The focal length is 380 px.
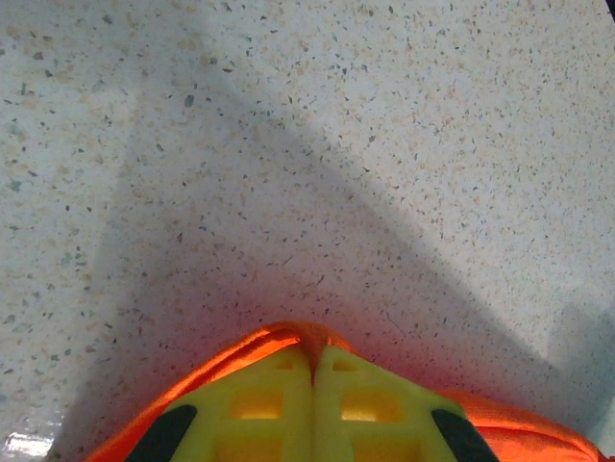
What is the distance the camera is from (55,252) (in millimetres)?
140

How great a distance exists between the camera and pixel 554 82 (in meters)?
0.266

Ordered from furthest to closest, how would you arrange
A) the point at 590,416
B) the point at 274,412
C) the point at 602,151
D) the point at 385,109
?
the point at 590,416
the point at 602,151
the point at 385,109
the point at 274,412

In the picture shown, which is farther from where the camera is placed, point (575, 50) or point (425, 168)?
point (575, 50)

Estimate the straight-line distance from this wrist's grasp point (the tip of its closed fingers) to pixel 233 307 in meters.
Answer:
0.094

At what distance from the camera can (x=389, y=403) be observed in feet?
0.228

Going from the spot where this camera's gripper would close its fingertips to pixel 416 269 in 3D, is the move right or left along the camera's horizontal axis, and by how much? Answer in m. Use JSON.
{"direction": "right", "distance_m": 0.067}

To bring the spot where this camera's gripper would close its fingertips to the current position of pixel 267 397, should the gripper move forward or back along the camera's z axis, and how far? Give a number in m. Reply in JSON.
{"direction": "back", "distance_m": 0.023}

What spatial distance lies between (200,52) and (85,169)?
6.5cm

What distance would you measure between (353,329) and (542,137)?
0.655ft

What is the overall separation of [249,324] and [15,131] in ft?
0.402

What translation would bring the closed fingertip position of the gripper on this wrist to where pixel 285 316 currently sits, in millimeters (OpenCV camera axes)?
(-12, 10, 102)

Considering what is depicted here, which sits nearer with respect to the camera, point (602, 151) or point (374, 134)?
point (374, 134)

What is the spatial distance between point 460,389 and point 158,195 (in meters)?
0.254

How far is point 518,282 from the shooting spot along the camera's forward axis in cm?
29.1

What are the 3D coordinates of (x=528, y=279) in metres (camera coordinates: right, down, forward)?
(0.178, 0.039, 0.298)

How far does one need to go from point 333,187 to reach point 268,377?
0.434 feet

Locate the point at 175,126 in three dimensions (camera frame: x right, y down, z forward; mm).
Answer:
(-54, -42, 152)

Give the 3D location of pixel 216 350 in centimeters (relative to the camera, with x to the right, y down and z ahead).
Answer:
(-4.4, 5.8, 17.9)

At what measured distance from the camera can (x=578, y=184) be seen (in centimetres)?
30.6

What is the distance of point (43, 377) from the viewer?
14.6 cm

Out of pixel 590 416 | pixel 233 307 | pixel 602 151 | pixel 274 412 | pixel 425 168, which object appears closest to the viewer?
pixel 274 412

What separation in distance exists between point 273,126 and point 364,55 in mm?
62

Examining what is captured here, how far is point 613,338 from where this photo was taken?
39.7 cm

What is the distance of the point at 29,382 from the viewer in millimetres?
144

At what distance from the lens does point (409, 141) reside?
0.695 feet

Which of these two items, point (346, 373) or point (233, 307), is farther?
point (233, 307)
